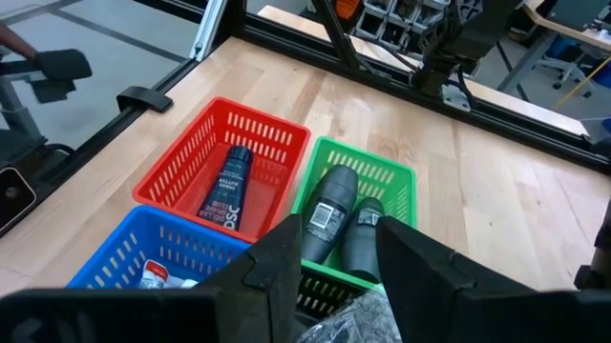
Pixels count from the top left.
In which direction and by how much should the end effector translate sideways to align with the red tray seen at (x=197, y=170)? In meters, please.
0.129 to the left
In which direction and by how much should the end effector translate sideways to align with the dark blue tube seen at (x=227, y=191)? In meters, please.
0.089 to the left
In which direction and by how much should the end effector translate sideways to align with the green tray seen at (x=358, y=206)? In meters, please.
0.043 to the right
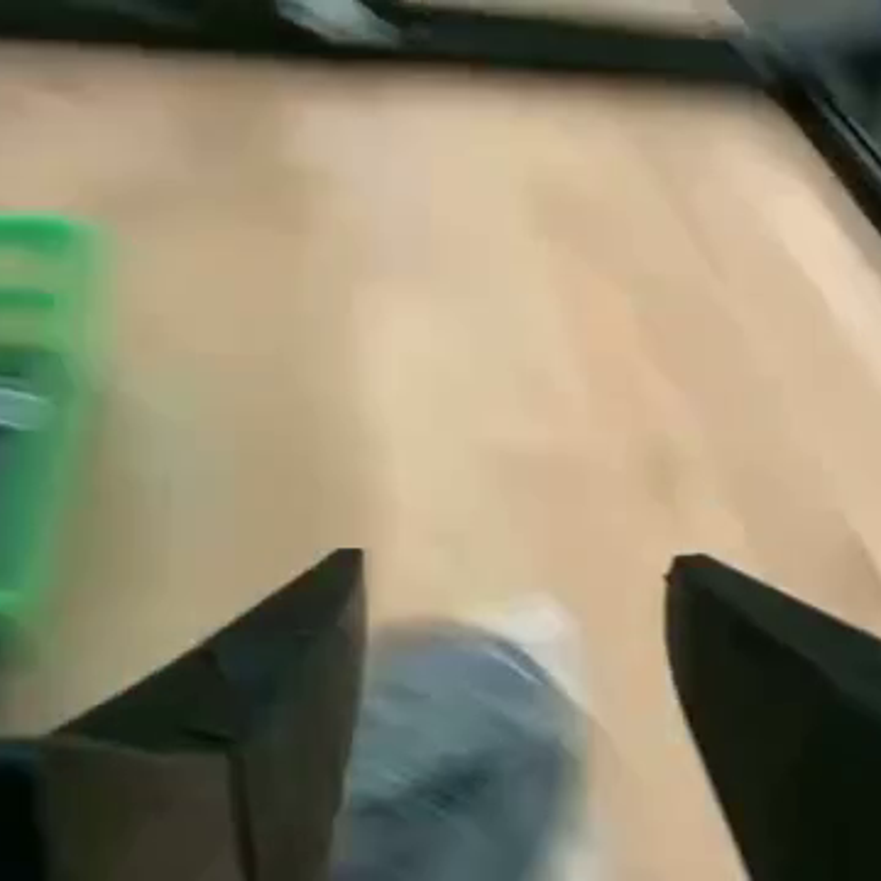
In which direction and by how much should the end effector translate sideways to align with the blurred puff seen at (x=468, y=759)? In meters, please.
0.002 to the left
